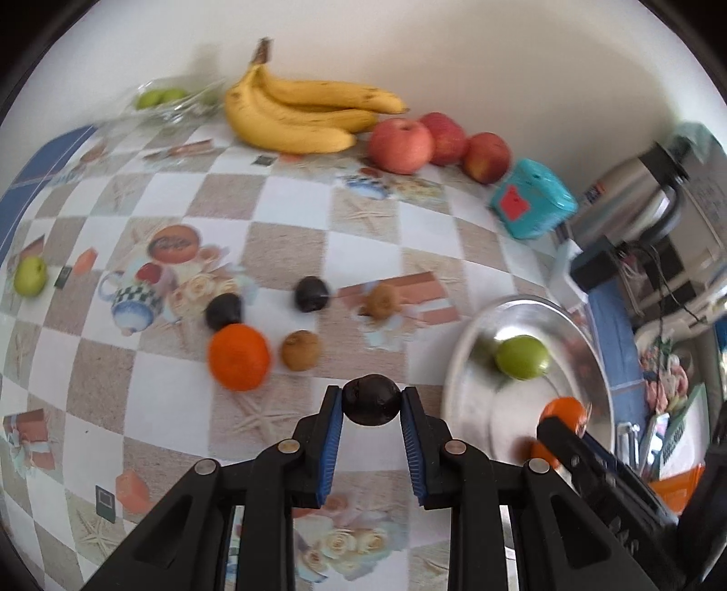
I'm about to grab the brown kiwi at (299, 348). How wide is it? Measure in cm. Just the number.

2.6

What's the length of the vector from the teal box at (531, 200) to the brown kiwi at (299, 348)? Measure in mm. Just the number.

299

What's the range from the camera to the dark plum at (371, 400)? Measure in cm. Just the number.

11.1

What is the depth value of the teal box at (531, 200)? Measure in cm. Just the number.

26.5

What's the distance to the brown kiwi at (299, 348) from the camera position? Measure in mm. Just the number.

163

